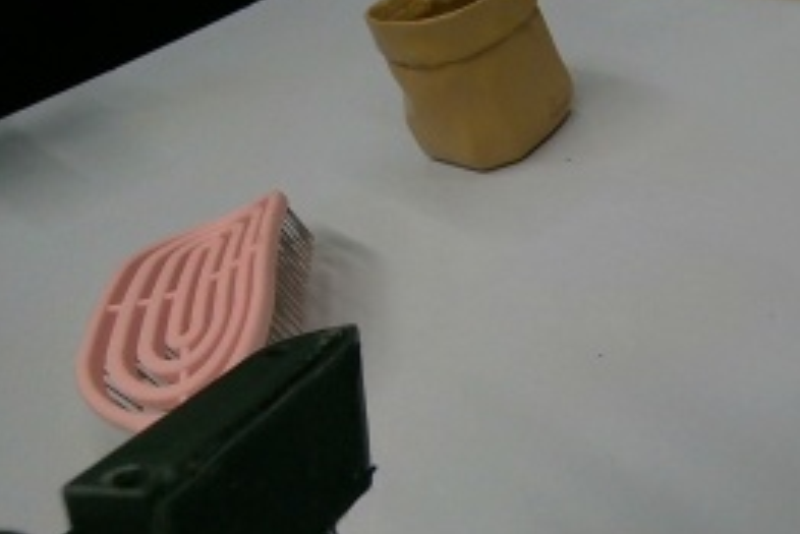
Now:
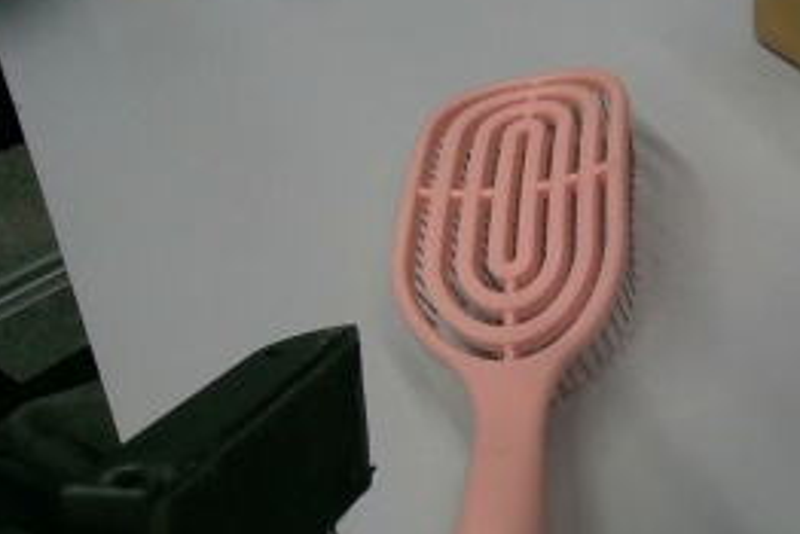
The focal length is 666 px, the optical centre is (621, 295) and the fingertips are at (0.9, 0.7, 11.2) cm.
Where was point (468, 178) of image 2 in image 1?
[155, 289]
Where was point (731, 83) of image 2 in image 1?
[407, 190]
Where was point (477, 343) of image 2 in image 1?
[156, 402]
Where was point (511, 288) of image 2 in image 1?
[185, 352]
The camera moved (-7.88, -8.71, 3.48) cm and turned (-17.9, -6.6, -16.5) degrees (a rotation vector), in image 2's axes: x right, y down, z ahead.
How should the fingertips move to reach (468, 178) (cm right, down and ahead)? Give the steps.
Match in image 1: (155, 289)
Lens distortion: small
Without the rotation = (155, 289) rotated by (17.9, 6.6, 16.5) degrees = (279, -43)
Disparity in y = -43 - 178 = -221 px
Pixels from centre = -43 - 295 = -338 px
Depth = (focal length * move down - pixels from centre * move ahead) / disparity = (666 * (-8.71) - (-338) * 3.48) / (-221) = (-5800.86 - (-1176.24)) / (-221) = -4624.62 / (-221) = 20.9 cm
Right of the camera = (x - centre x) * depth / focal length = (468 - 621) * 20.9 / 666 = -4.8 cm
Down from the camera = (y - centre y) * depth / focal length = (178 - 295) * 20.9 / 666 = -3.7 cm
From the fingertips = (right, down, depth) - fingertips = (-4.8, -3.7, 20.9) - (0.9, 0.7, 11.2) = (-5.7, -4.4, 9.7) cm
Between the fingers? no
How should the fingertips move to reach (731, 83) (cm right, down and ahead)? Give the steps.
Match in image 1: (407, 190)
Lens distortion: small
Without the rotation = (407, 190) rotated by (17.9, 6.6, 16.5) degrees = (542, -86)
Disparity in x = 542 - 731 = -189 px
Pixels from centre = 542 - 621 = -79 px
Depth = (focal length * move right - pixels from centre * move ahead) / disparity = (666 * (-7.88) - (-79) * 3.48) / (-189) = (-5248.08 - (-274.92)) / (-189) = -4973.16 / (-189) = 26.3 cm
Right of the camera = (x - centre x) * depth / focal length = (731 - 621) * 26.3 / 666 = 4.3 cm
Down from the camera = (y - centre y) * depth / focal length = (83 - 295) * 26.3 / 666 = -8.4 cm
From the fingertips = (right, down, depth) - fingertips = (4.3, -8.4, 26.3) - (0.9, 0.7, 11.2) = (3.4, -9.1, 15.1) cm
Between the fingers? no
